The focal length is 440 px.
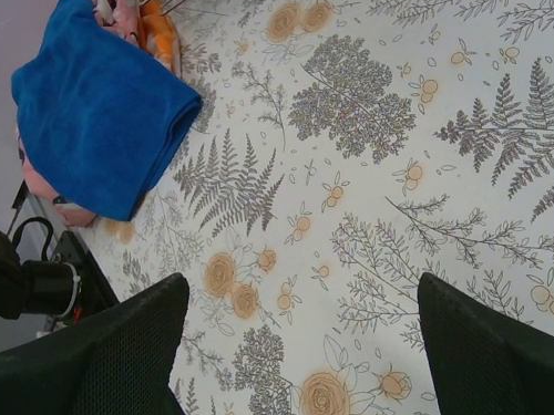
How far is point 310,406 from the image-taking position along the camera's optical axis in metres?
0.290

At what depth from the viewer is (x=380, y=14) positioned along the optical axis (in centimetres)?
33.1

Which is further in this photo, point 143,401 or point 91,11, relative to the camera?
point 91,11

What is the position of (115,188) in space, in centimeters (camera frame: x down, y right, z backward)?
(-2.0, -17.3, -48.3)

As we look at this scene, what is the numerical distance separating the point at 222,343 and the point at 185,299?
22.9 cm

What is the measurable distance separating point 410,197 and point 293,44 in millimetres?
192

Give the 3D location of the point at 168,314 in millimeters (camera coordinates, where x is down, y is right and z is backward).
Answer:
(32, -32, -129)

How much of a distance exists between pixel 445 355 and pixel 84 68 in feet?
1.611

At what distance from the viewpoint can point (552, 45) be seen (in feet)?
0.788

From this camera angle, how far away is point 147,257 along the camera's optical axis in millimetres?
465

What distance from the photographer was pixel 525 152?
0.236 m

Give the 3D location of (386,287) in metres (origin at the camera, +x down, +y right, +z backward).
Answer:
(0.051, 0.070, -0.274)

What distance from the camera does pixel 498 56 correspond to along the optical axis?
261 mm

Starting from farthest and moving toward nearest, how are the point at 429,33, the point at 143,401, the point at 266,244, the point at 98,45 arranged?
the point at 98,45 > the point at 266,244 > the point at 429,33 > the point at 143,401

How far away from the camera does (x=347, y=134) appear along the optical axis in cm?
32.6

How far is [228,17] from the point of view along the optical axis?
47.1cm

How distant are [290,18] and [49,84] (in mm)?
319

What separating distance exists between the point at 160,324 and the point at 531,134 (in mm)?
222

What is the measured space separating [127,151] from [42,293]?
191 mm

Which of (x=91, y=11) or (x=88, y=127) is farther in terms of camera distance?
(x=91, y=11)

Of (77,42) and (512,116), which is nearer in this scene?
(512,116)

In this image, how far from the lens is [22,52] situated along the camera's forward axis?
2.204 ft

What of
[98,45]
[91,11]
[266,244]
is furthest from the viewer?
[91,11]
